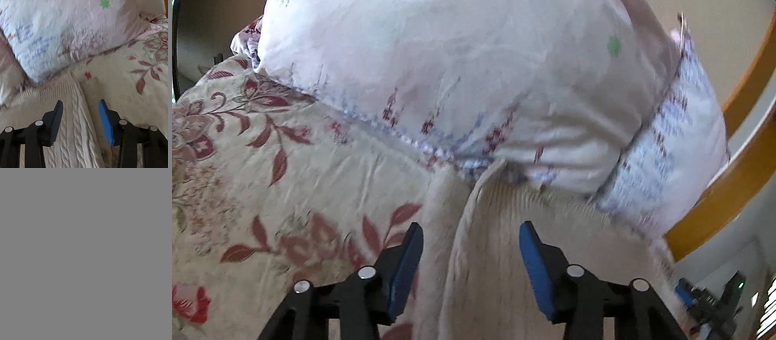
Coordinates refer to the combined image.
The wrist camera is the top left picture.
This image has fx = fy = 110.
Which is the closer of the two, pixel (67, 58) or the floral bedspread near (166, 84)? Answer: The floral bedspread near (166, 84).
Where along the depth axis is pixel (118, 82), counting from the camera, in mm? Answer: 209 mm.
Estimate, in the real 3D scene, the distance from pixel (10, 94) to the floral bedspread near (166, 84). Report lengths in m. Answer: 0.431 m.
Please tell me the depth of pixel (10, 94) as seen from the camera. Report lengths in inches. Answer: 11.7 in.
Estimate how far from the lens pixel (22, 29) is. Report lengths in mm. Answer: 210 mm.
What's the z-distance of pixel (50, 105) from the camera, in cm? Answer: 24.0 cm.
